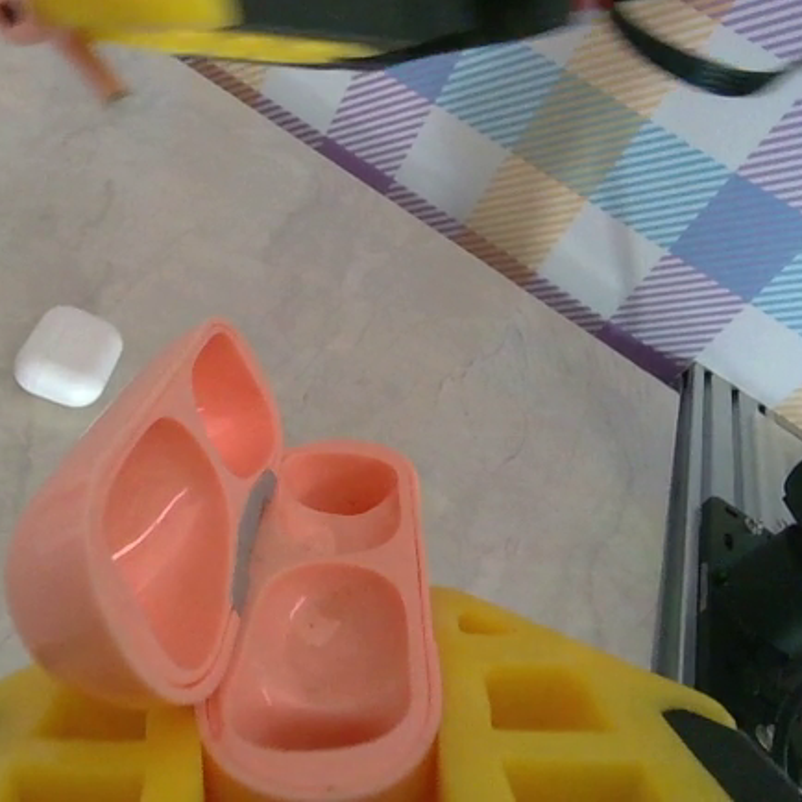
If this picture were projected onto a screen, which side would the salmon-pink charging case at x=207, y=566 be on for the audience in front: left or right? Left
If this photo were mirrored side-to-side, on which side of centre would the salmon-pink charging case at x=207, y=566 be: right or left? Right
